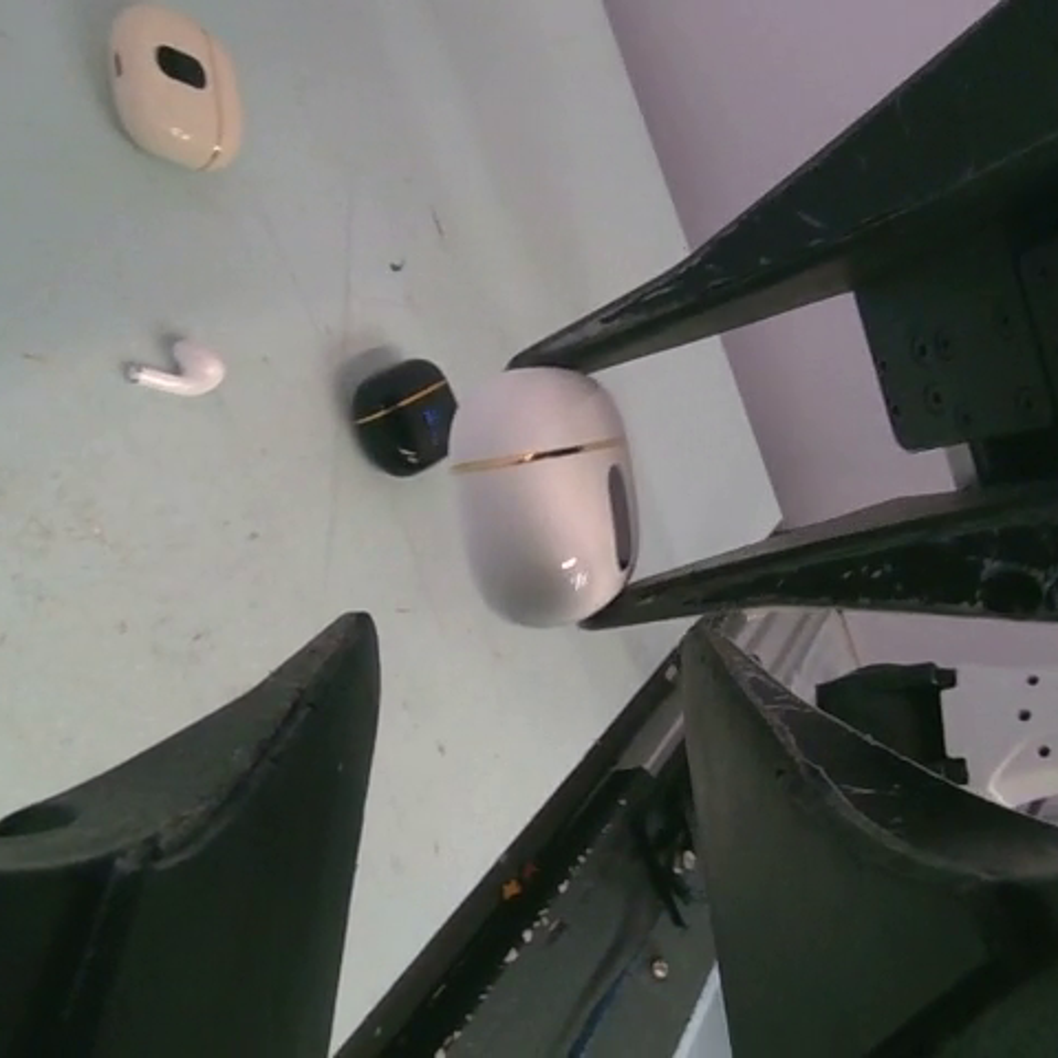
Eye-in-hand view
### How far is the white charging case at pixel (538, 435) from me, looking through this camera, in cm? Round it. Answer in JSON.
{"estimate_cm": 15}

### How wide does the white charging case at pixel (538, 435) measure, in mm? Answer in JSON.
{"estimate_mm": 29}

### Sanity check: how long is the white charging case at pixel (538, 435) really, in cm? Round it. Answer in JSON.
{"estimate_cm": 4}

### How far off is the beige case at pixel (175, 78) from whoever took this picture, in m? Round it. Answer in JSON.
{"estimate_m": 0.32}

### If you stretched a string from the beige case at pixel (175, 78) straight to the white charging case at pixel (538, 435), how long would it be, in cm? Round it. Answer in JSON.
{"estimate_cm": 25}

